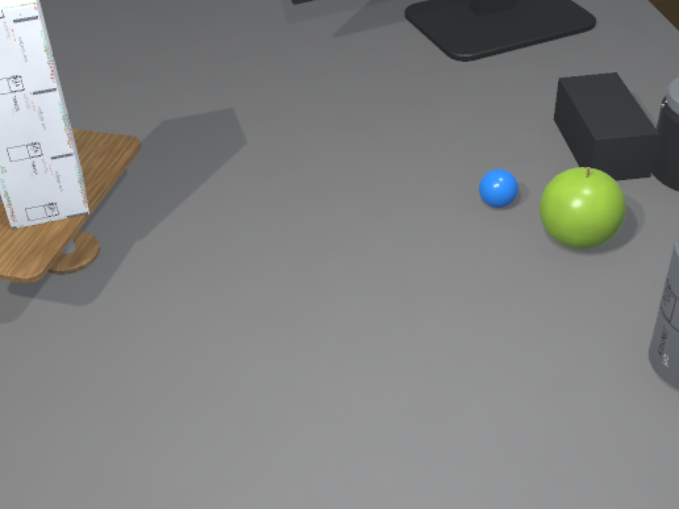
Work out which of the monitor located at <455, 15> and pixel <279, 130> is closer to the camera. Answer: pixel <279, 130>
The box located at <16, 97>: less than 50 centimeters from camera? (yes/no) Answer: no
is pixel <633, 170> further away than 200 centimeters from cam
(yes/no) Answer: no
